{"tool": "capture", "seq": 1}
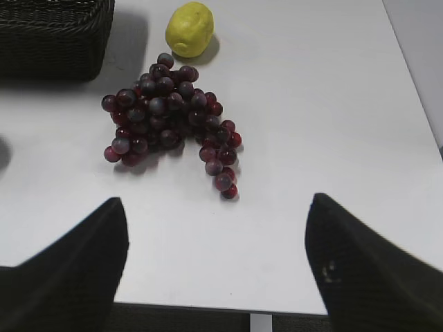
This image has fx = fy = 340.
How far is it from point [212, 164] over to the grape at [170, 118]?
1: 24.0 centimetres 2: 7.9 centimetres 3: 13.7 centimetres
2
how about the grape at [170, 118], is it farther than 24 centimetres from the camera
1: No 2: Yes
2
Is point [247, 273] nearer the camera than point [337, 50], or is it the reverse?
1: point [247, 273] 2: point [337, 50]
1
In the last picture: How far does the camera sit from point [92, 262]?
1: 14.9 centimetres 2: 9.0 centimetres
2
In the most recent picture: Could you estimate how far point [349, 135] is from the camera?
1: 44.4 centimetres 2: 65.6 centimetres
1
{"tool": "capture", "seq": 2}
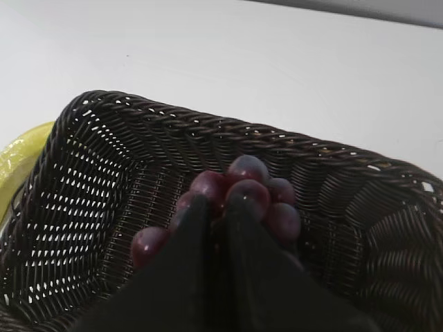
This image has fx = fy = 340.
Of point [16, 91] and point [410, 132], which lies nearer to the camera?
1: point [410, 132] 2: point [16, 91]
1
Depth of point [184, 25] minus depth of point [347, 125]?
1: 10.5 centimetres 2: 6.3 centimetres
1
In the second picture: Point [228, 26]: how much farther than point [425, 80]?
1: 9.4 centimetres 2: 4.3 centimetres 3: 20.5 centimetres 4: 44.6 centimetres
1
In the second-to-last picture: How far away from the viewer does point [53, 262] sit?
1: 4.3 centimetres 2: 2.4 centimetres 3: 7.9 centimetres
3
